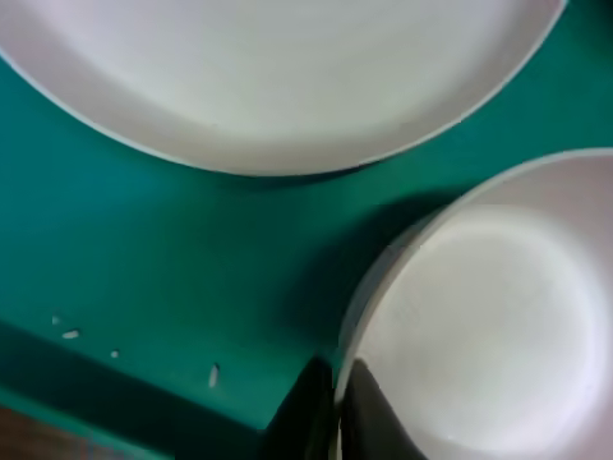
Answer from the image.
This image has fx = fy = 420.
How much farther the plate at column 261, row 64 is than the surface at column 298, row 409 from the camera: 6 cm.
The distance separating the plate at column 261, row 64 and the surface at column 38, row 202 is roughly 8 cm.
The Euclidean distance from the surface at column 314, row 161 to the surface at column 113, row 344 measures 9 cm.
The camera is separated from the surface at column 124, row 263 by 13 cm.
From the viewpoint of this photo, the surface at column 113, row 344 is 13 cm away.
